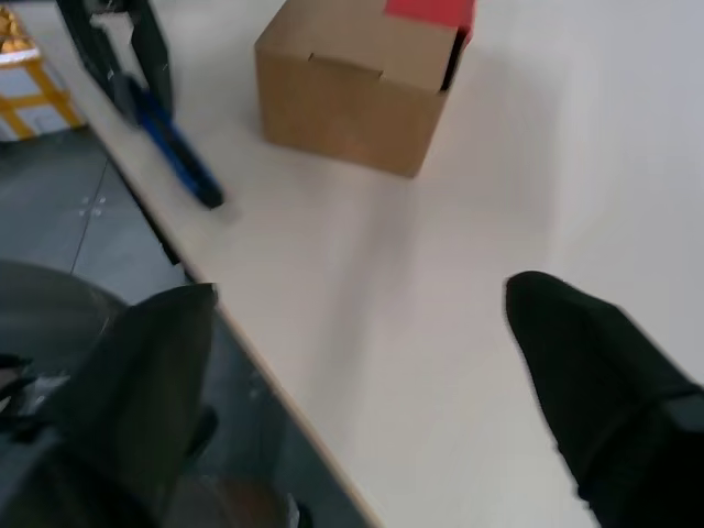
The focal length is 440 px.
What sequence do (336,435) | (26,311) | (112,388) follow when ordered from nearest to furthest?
(112,388)
(336,435)
(26,311)

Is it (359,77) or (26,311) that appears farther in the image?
(26,311)

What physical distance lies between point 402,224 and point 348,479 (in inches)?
5.26

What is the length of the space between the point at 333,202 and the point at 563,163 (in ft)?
0.491

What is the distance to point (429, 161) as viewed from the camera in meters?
0.271

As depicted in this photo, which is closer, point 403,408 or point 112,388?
point 112,388

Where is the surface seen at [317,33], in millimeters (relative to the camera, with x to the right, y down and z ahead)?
(-16, -122, 230)

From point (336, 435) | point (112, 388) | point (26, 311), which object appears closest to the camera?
point (112, 388)

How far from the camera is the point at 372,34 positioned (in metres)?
0.231

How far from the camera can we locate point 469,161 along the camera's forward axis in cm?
27.2

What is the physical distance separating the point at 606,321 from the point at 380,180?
0.658 ft

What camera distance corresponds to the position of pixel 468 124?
28.8 cm

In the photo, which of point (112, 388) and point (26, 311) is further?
point (26, 311)

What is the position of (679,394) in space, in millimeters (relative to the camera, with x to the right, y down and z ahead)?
(47, 19, 60)

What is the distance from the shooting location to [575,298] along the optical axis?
0.080 metres

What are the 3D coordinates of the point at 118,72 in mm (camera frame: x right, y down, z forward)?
(-124, -103, 233)

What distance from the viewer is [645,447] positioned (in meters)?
0.061

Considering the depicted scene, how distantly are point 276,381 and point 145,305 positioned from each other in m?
0.129

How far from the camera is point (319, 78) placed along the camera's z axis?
23.1 cm

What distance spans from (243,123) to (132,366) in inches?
9.38

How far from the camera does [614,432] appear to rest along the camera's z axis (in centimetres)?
6.6

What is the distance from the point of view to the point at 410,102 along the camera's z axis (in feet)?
0.744

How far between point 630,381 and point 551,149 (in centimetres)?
25.2
